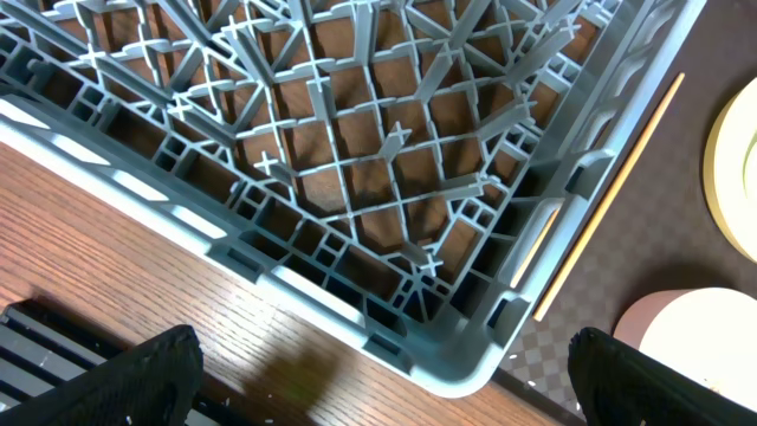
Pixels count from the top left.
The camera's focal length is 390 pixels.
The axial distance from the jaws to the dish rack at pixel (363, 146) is 22 cm.
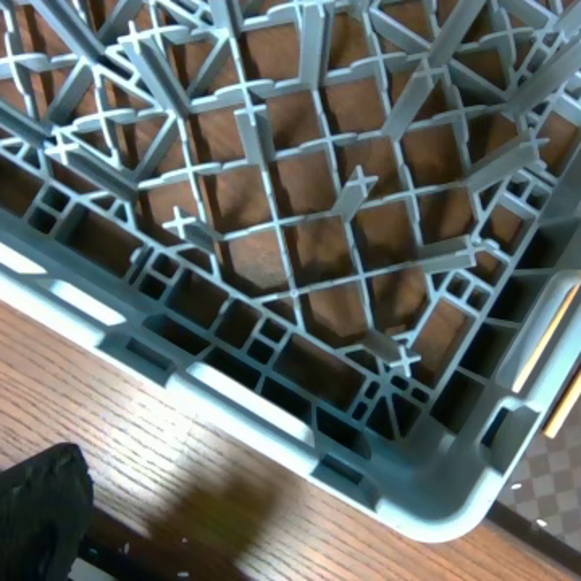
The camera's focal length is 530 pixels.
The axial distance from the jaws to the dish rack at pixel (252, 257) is 20 cm.
